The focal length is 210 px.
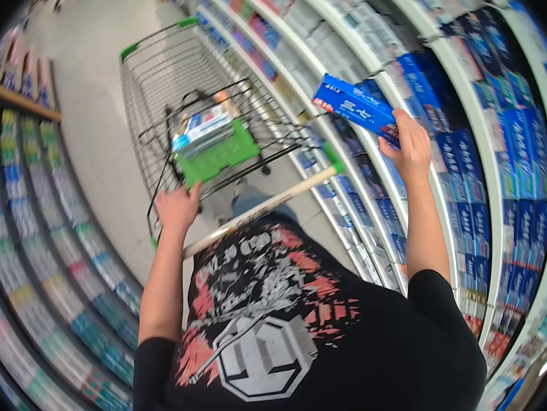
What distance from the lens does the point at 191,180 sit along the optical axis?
65.1 centimetres

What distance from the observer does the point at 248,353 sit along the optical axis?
0.18 meters

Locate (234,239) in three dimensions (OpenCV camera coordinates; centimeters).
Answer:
(-7.4, 6.4, 38.9)

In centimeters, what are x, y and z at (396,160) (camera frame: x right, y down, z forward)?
(23.8, -9.0, 35.2)

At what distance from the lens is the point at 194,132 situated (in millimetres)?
560

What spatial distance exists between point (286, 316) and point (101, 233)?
1.45 metres

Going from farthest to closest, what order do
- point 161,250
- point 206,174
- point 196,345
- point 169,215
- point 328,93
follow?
point 206,174
point 169,215
point 161,250
point 328,93
point 196,345

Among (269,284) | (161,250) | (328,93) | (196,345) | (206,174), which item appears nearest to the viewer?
(196,345)

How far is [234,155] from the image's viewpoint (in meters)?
0.69

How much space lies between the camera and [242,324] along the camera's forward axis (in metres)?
0.22

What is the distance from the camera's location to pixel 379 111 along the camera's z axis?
31.6cm

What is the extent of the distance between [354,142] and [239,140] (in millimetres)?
471

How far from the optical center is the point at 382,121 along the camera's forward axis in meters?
0.33

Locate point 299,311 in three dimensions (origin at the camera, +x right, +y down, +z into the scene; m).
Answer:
(0.031, 0.125, 0.226)

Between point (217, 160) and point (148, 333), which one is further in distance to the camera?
point (217, 160)

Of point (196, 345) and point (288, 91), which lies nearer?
point (196, 345)

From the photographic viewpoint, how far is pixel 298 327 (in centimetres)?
20.6

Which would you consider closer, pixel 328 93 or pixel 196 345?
pixel 196 345

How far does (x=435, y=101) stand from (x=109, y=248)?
177.0 centimetres

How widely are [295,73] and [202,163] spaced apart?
570 millimetres

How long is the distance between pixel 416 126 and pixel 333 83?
17.9cm

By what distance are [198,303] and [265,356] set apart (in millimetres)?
173

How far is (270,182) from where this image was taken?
1305mm
